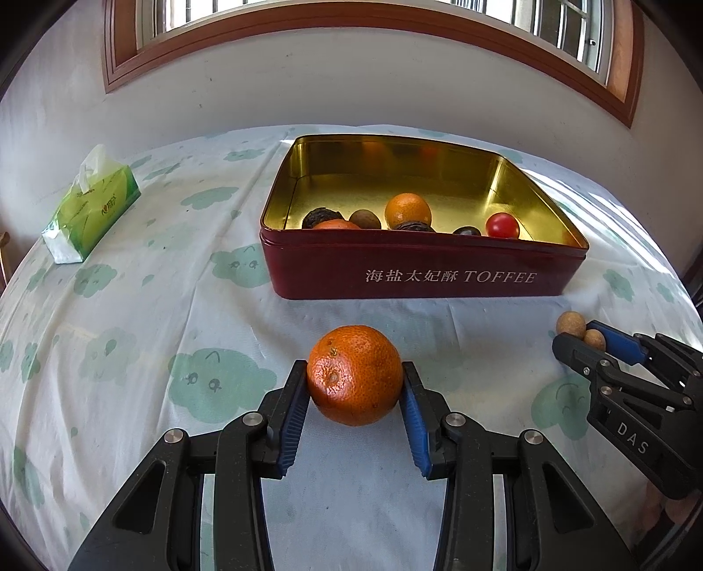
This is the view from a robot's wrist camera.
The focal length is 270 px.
the mandarin seen at x=355, y=381 distance to camera (centimeters): 9.5
the surface at x=516, y=412 z-depth (centimeters): 12.1
depth of the red toffee tin seen at x=422, y=272 (centimeters): 15.3
sensor-to-surface at x=284, y=190 distance (centimeters): 19.7
the surface at x=346, y=120 camera range (centimeters): 51.7
